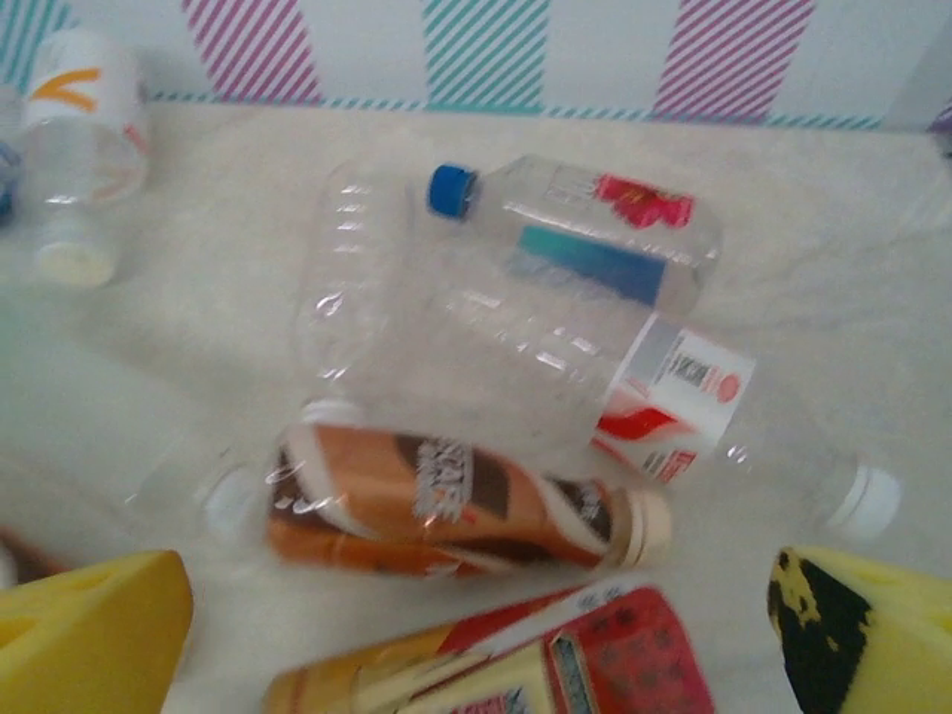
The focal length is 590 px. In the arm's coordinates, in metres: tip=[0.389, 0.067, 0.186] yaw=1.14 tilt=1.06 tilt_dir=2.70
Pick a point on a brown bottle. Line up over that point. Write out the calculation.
Brown bottle: at (446, 507)
Where the gripper would land: (474, 666)
Error right in the image ≈ -0.010 m
Error up in the image ≈ 0.055 m
Image right, in the arm's axes = (cos(yaw), sin(yaw)) = (cos(1.14), sin(1.14)) = (0.418, 0.909)
Image up, in the arm's axes = (-sin(yaw), cos(yaw)) = (-0.909, 0.418)
Move = error right * image right + error up * image up = -0.010 * (0.418, 0.909) + 0.055 * (-0.909, 0.418) = (-0.054, 0.014) m
New position = tip + move = (0.389, 0.067) + (-0.054, 0.014) = (0.335, 0.081) m
Distance to move = sqrt((-0.054)^2 + 0.014^2) = 0.056 m
Already lined up (within 0.02 m)? 0.056 >= 0.02, so no
